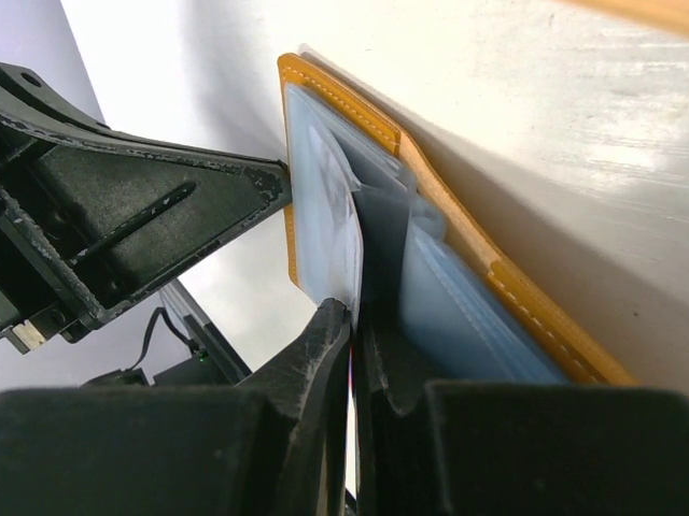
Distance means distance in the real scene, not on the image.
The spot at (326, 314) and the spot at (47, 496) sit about 9.7 centimeters from each other.
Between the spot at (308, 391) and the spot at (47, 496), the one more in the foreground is the spot at (47, 496).
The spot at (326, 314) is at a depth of 12.6 centimeters.
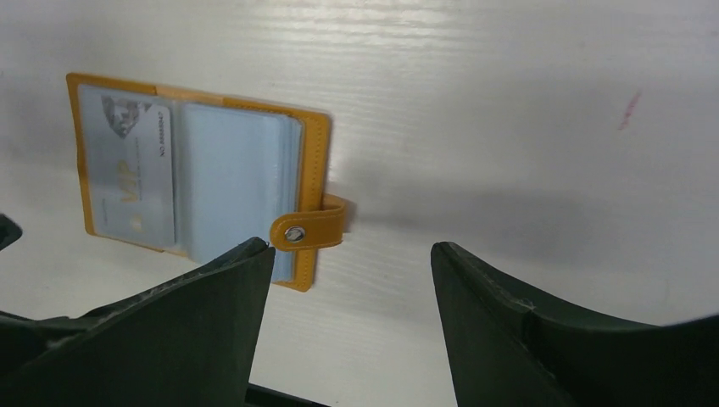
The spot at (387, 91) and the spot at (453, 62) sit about 3.2 centimeters from each other.
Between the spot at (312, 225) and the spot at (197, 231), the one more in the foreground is the spot at (312, 225).
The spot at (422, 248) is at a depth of 19.5 centimeters.
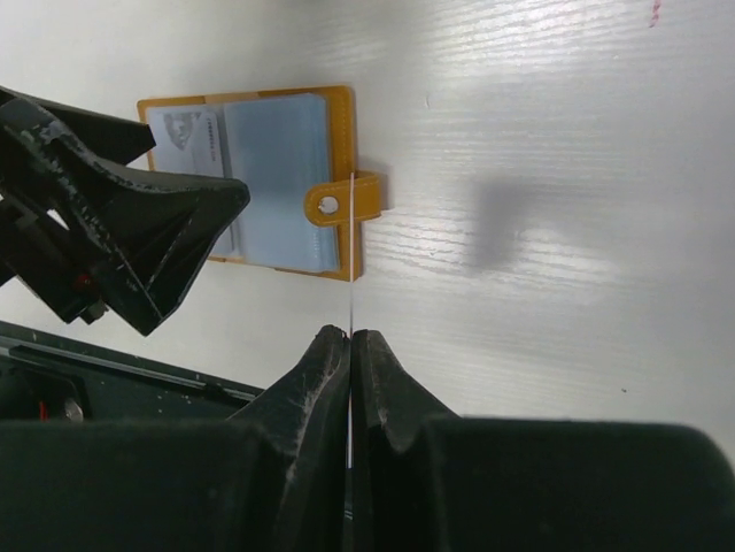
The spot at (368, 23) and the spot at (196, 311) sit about 23.1 centimeters from each other.
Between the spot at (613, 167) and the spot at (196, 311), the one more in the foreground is the spot at (613, 167).
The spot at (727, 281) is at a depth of 19.8 centimeters.
